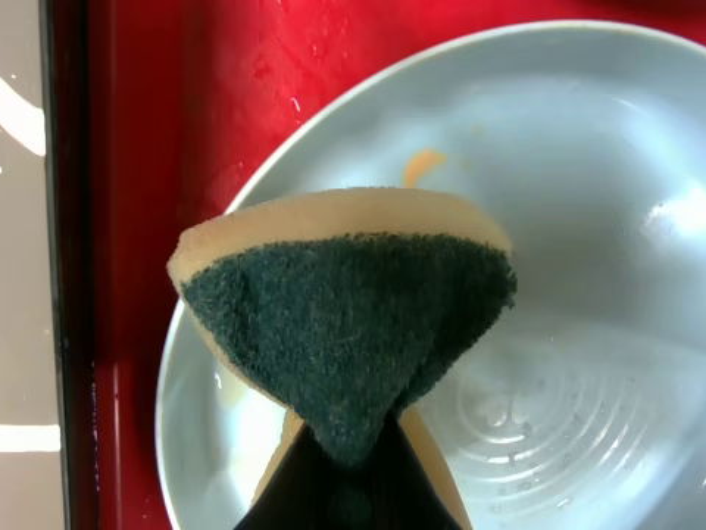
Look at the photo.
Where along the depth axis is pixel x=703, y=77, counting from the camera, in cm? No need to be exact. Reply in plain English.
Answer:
The estimated depth of pixel x=703, y=77 from the camera is 12 centimetres.
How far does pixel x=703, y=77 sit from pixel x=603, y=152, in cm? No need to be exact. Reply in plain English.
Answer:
Pixel x=603, y=152 and pixel x=703, y=77 sit about 3 centimetres from each other.
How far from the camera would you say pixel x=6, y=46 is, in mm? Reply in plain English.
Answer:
Pixel x=6, y=46 appears at a camera distance of 98 millimetres.
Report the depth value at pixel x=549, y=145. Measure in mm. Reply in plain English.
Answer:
Relative to the camera, pixel x=549, y=145 sits at a depth of 121 millimetres.
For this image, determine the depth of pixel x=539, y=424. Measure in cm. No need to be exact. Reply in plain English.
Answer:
In this image, the depth of pixel x=539, y=424 is roughly 14 centimetres.
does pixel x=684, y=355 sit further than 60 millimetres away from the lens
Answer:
Yes.
